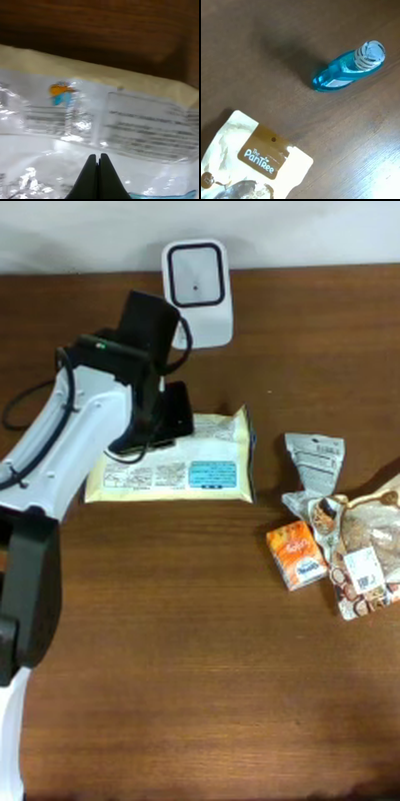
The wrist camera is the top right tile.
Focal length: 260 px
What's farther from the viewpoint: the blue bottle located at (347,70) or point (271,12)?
Point (271,12)
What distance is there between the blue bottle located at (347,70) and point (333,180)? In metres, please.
0.210 m
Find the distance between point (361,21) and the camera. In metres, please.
0.512 m
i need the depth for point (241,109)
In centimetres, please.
44.1 cm
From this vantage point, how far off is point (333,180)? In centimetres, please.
45.2 cm
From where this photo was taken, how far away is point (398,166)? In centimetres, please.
47.7 cm
